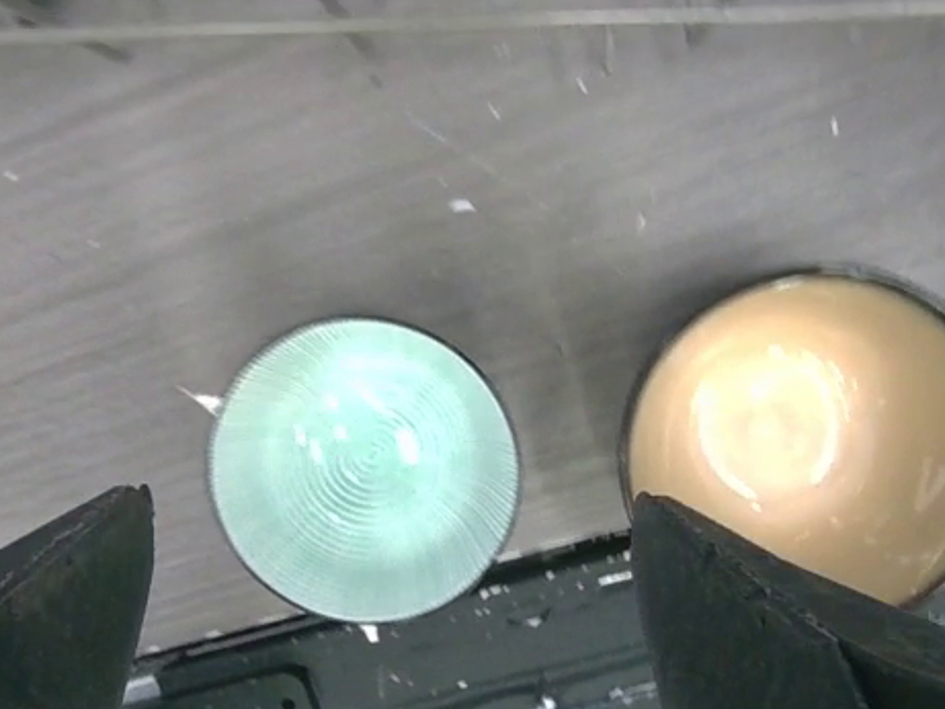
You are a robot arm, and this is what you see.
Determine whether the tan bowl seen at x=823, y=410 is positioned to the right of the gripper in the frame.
Yes

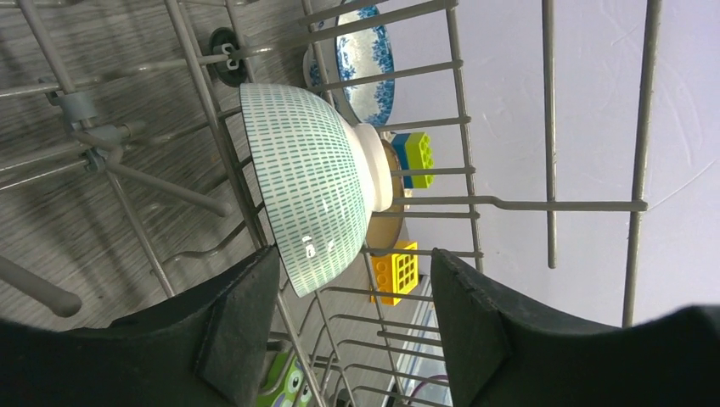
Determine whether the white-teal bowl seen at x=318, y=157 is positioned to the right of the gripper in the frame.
No

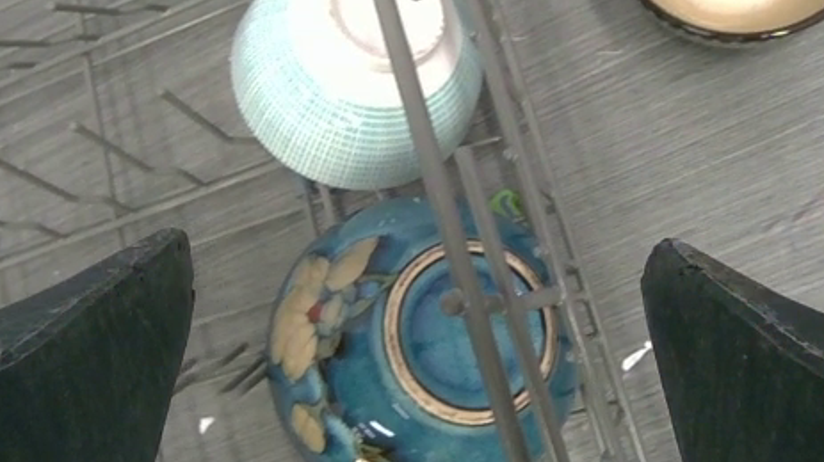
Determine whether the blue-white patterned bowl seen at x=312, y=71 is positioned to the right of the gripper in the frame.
No

